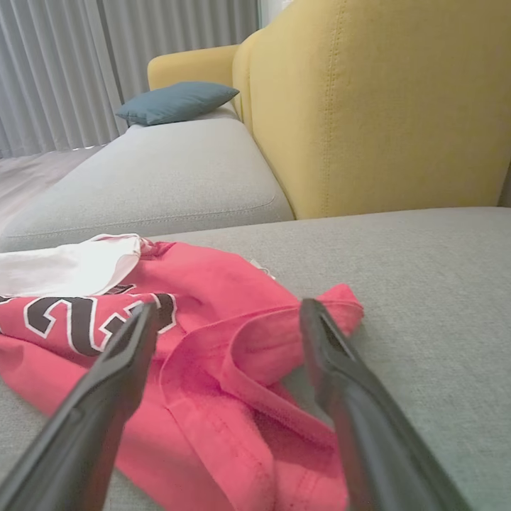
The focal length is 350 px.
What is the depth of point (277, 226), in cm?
41.7
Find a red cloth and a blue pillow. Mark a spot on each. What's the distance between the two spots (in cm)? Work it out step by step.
Red cloth: pixel (225, 449), depth: about 14.6 cm
Blue pillow: pixel (174, 103), depth: about 153.6 cm
Difference across the image: about 89.3 cm
Depth difference = 153.6 - 14.6 = 139.0 cm
Straight-line distance = sqrt(difference across the image^2 + depth difference^2) = sqrt(89.3^2 + 139.0^2) = 165.2 cm
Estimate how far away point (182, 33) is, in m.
3.088
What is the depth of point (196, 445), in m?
0.150
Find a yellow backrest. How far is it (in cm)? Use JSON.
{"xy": [382, 82], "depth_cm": 44.7}
